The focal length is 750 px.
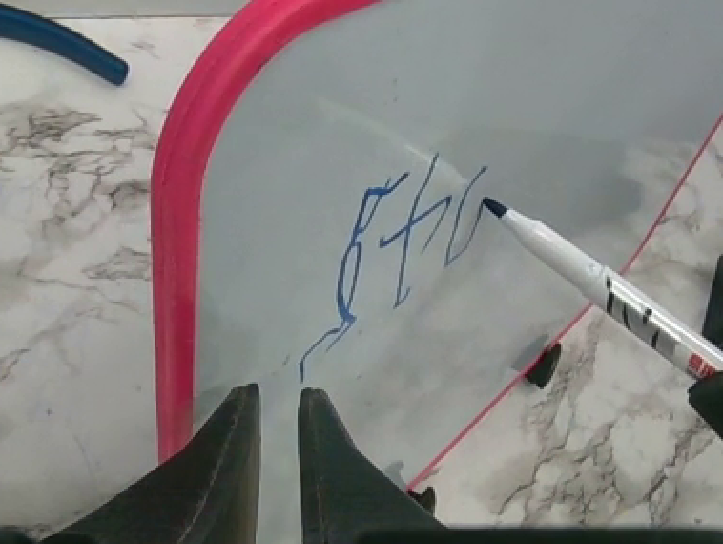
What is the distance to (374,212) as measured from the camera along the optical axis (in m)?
0.152

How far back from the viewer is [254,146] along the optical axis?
110 millimetres

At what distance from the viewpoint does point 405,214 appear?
16.6 cm

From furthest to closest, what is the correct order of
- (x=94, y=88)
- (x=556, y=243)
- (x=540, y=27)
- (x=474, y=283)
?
1. (x=94, y=88)
2. (x=474, y=283)
3. (x=556, y=243)
4. (x=540, y=27)

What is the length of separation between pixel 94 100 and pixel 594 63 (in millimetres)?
312

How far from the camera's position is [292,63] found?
0.106m

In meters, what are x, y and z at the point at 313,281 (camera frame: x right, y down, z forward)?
(-0.010, 0.002, 0.149)

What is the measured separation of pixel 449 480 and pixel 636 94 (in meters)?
0.246

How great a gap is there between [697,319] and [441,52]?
54.0 cm

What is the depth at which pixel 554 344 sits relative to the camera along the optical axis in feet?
1.652

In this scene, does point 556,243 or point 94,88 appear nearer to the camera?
point 556,243

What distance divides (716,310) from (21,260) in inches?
20.18

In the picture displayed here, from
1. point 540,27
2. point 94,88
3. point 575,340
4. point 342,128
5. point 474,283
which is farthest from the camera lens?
point 575,340

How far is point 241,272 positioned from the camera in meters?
0.126

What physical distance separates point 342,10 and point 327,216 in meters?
0.041

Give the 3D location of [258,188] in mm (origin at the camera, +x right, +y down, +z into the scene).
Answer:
(-16, -13, 116)

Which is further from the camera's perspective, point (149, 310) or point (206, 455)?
point (149, 310)

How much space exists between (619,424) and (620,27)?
36.4 cm

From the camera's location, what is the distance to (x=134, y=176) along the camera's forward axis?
0.415 metres

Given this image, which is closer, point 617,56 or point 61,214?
point 617,56

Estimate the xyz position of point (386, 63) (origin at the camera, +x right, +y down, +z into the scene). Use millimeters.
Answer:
(4, -34, 124)

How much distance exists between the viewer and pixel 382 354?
20.9cm

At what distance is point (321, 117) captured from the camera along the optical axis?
118mm
